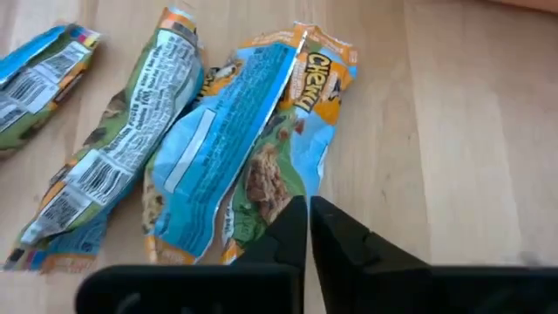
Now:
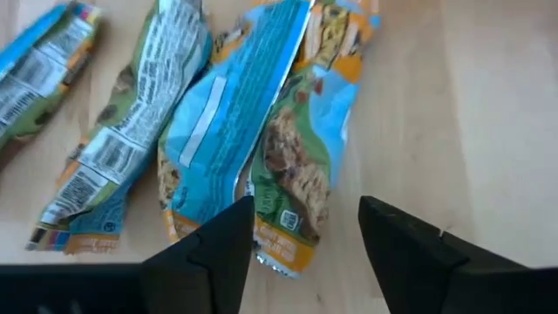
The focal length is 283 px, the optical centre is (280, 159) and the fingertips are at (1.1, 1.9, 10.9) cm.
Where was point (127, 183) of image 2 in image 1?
[110, 205]
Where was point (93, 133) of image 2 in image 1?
[81, 154]
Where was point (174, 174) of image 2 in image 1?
[159, 200]
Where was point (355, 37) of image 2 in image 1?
[335, 84]
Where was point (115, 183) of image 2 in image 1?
[99, 204]
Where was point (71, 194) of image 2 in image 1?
[53, 214]
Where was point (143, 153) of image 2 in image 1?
[129, 177]
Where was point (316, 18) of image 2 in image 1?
[301, 64]
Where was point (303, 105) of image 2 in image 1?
[285, 143]
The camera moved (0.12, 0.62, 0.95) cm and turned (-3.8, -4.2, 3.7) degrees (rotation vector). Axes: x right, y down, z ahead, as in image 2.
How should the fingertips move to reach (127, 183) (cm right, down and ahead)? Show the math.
Match in image 1: (110, 205)
Lens distortion: small
With the camera's turn undone = (110, 205) rotated by (3.8, 4.2, -3.7) degrees = (141, 194)
Parallax in x = 141 - 127 = 14 px
Pixels from centre = 141 - 280 = -139 px
Depth = (focal length · move right - pixels from centre · move ahead) / parallax = (283 · 0.12 - (-139) · 0.95) / 14 = (33.96 - (-132.05)) / 14 = 166.01 / 14 = 11.9 cm
Right of the camera = (x - centre x) · depth / focal length = (127 - 280) · 11.9 / 283 = -6.4 cm
Down from the camera = (y - centre y) · depth / focal length = (183 - 159) · 11.9 / 283 = 1.0 cm
From the fingertips = (right, down, depth) - fingertips = (-6.4, 1.0, 11.9) - (1.1, 1.9, 10.9) = (-7.5, -0.9, 1.0) cm
If I closed now, would that point be between the fingertips? no
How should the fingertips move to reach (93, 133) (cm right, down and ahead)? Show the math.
Match in image 1: (81, 154)
Lens distortion: small
With the camera's turn undone = (81, 154) rotated by (3.8, 4.2, -3.7) degrees = (110, 148)
Parallax in x = 110 - 93 = 17 px
Pixels from centre = 110 - 280 = -170 px
Depth = (focal length · move right - pixels from centre · move ahead) / parallax = (283 · 0.12 - (-170) · 0.95) / 17 = (33.96 - (-161.5)) / 17 = 195.46 / 17 = 11.5 cm
Right of the camera = (x - centre x) · depth / focal length = (93 - 280) · 11.5 / 283 = -7.6 cm
Down from the camera = (y - centre y) · depth / focal length = (133 - 159) · 11.5 / 283 = -1.1 cm
From the fingertips = (right, down, depth) - fingertips = (-7.6, -1.1, 11.5) - (1.1, 1.9, 10.9) = (-8.7, -3.0, 0.6) cm
If I closed now, would that point be between the fingertips? no
